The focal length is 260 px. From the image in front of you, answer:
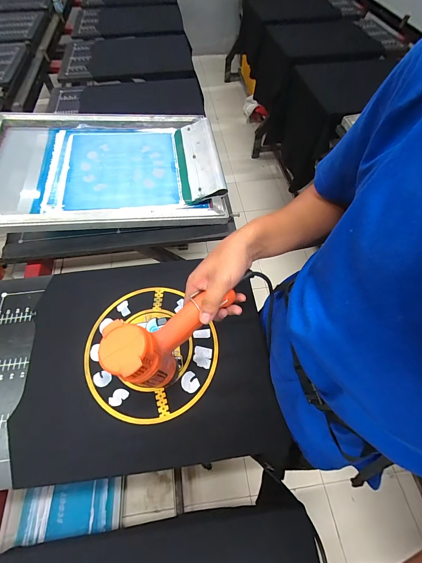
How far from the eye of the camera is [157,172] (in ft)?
2.56

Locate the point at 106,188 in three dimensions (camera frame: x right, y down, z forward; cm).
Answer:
(-29.5, -26.1, 72.3)

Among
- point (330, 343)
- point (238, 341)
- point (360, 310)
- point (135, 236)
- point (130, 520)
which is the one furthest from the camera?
point (130, 520)

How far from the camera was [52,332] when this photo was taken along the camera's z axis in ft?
1.82

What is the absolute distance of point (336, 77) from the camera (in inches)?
52.28

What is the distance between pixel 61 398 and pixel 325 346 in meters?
0.47

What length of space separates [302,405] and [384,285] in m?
0.26

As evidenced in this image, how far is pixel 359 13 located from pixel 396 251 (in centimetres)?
221.6

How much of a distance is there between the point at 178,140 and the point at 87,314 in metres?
0.64

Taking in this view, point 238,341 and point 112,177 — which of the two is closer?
point 238,341

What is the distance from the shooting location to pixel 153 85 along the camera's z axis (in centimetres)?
109.8

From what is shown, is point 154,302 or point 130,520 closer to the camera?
point 154,302

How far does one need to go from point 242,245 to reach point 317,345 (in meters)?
0.15

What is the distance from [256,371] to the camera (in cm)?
54.0

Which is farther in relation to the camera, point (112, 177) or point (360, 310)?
point (112, 177)

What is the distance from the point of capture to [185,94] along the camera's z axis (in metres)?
1.19

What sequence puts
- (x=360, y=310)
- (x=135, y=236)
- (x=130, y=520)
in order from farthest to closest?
(x=130, y=520)
(x=135, y=236)
(x=360, y=310)

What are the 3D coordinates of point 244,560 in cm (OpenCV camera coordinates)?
(4.7, 40.3, 40.4)

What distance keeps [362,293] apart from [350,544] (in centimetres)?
135.9

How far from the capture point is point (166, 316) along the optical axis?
1.885 ft

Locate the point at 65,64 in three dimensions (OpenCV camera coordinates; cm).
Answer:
(-68.7, -102.3, 117.9)

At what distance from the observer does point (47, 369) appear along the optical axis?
1.693 ft

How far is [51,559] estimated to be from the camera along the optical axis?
0.39m
